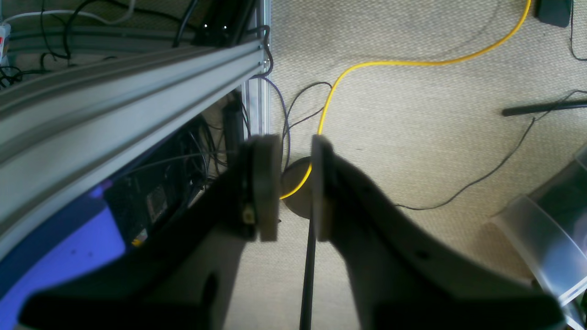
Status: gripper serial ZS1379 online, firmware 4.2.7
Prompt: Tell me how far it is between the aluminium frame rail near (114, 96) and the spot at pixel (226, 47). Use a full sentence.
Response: Going straight from the aluminium frame rail near (114, 96) to the spot at pixel (226, 47) covers 23.3 centimetres.

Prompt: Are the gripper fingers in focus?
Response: No, they're blurry.

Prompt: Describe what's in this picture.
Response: A wrist-camera view past two blurry dark gripper fingers onto a beige textured surface with a yellow cable, thin dark wires, a round black disc and metal rails on the left.

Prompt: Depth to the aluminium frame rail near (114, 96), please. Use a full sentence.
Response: The estimated depth of the aluminium frame rail near (114, 96) from the camera is 19.0 centimetres.

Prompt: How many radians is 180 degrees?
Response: 180 degrees is pi radians, about 3.1416.

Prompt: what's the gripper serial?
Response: ZS1379

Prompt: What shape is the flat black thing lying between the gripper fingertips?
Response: It looks round, like a disc.

